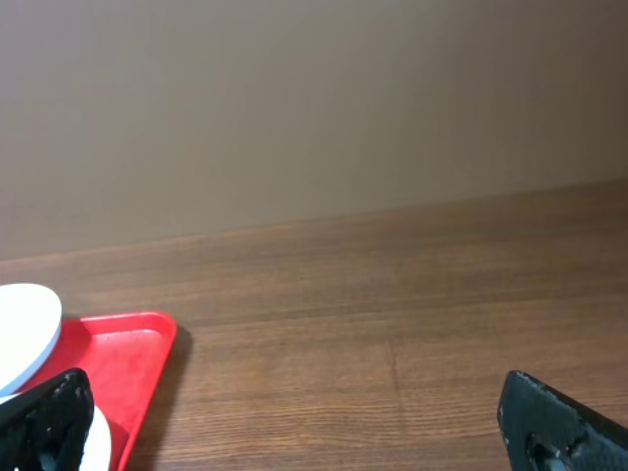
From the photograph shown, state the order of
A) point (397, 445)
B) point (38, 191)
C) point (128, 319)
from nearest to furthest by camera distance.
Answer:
point (397, 445) → point (128, 319) → point (38, 191)

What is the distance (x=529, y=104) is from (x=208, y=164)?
426 millimetres

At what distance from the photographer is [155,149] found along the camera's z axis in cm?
56.1

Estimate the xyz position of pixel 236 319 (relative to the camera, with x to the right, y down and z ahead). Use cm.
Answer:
(-7.9, 8.5, 42.5)

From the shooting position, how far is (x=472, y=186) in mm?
601

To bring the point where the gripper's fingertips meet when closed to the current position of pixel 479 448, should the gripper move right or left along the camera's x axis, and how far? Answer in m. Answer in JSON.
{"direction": "right", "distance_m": 0.109}

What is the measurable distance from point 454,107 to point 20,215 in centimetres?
62.5

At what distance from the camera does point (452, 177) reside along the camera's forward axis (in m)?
0.594

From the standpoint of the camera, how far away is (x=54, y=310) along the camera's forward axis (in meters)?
0.412

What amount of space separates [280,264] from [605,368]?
0.326 metres

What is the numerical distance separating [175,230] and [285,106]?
242mm

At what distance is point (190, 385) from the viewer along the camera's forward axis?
349mm

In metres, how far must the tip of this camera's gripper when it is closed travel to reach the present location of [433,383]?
0.258

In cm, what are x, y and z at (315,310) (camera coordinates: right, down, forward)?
(0.1, 7.4, 42.3)

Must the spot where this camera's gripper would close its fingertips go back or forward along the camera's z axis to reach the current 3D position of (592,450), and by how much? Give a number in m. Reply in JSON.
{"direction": "back", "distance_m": 0.026}

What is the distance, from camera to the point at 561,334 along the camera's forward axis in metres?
0.355

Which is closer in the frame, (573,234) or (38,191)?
(573,234)

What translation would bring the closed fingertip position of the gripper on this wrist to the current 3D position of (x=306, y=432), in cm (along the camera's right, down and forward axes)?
(-0.1, 10.3, 20.1)

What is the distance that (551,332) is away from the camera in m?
0.358

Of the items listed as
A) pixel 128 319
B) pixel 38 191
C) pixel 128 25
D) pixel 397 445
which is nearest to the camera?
pixel 397 445

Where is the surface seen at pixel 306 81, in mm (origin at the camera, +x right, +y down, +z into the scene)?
(-10, -192, 530)

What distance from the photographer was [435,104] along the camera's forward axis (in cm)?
54.8

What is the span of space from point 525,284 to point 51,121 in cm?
59.7

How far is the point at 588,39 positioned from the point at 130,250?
65.3 centimetres

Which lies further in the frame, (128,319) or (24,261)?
(24,261)

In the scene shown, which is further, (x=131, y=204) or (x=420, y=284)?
(x=131, y=204)

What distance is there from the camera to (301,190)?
1.953 feet
